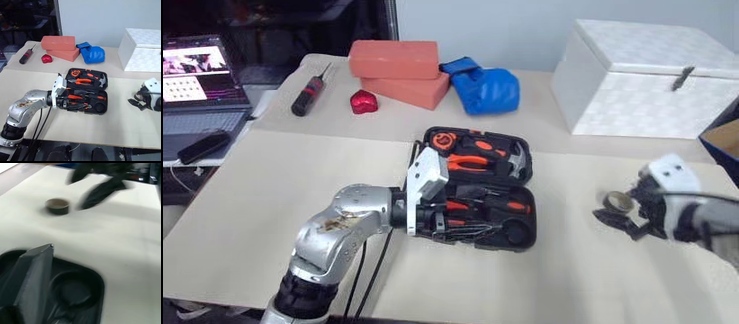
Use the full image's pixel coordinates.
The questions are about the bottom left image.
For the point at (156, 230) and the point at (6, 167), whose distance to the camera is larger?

The point at (6, 167).

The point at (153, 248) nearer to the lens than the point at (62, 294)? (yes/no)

No.

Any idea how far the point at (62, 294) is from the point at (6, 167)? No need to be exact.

Approximately 50 centimeters.

